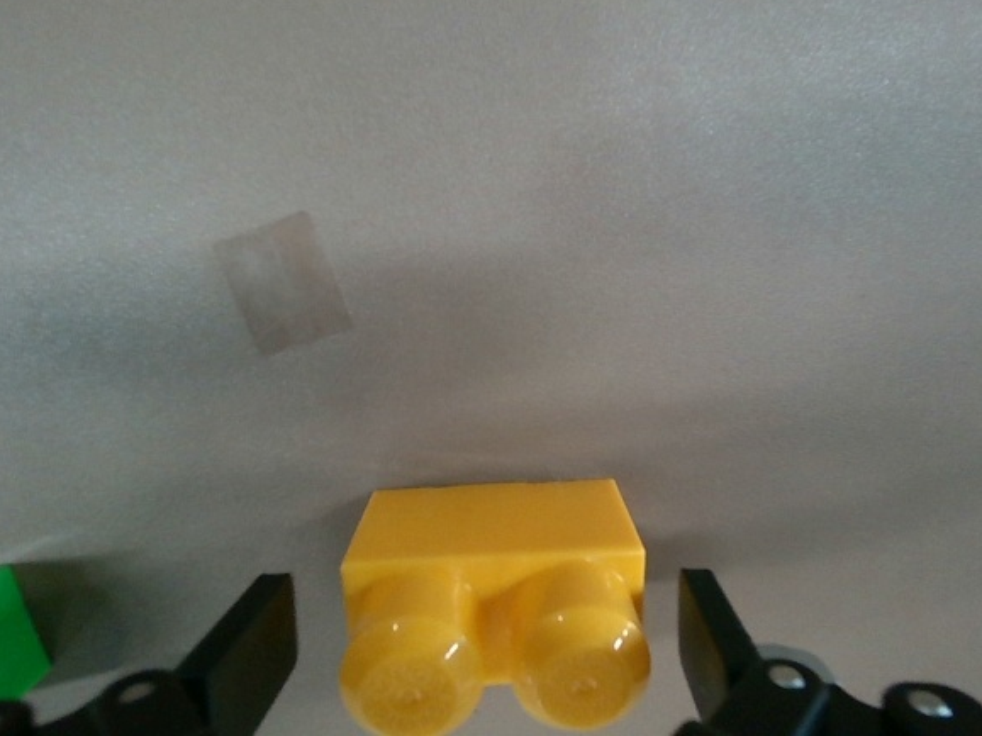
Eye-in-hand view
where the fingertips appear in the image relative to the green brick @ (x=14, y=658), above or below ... above
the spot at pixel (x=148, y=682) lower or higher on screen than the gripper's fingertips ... lower
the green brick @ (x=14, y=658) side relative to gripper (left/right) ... left
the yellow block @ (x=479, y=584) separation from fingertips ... 1.1 inches
